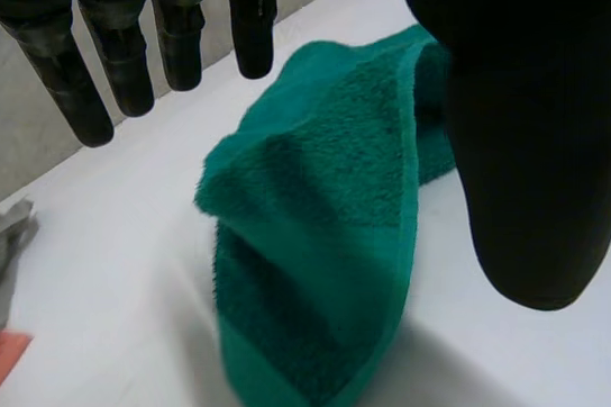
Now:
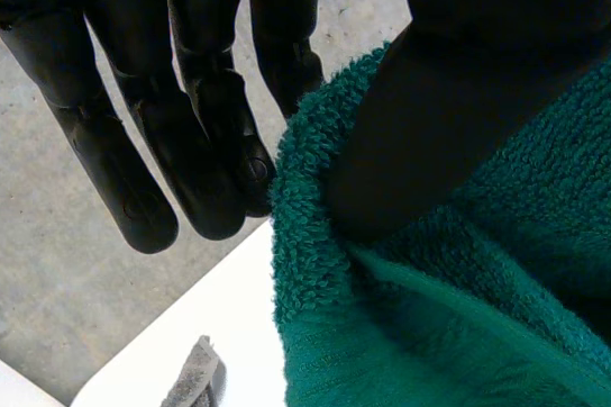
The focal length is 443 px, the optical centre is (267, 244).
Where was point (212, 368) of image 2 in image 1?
[17, 218]
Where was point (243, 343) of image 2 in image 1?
[62, 209]
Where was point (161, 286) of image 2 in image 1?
[10, 167]
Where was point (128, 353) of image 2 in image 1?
out of view
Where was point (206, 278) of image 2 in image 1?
[58, 166]
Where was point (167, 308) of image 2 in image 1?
[16, 192]
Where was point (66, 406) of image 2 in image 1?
out of view
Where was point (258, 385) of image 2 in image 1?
[59, 237]
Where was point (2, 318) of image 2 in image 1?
out of view
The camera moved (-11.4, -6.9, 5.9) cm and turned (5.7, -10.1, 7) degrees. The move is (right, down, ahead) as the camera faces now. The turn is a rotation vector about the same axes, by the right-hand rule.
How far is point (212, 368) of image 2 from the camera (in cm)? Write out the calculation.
Match in image 1: (17, 218)
Lens distortion: small
Without the rotation = (17, 218) rotated by (-5.7, 10.1, -7) degrees = (112, 286)
Shift in x = 112 - 212 = -100 px
Pixels from centre = 112 - 267 = -155 px
Depth = (focal length * move right - pixels from centre * move ahead) / shift = (443 * (-11.4) - (-155) * 5.9) / (-100) = (-5050.2 - (-914.5)) / (-100) = -4135.7 / (-100) = 41.4 cm
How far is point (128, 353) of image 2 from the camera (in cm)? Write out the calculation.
Match in image 1: out of view, so can't triangulate
Depth by eye: about 65.1 cm
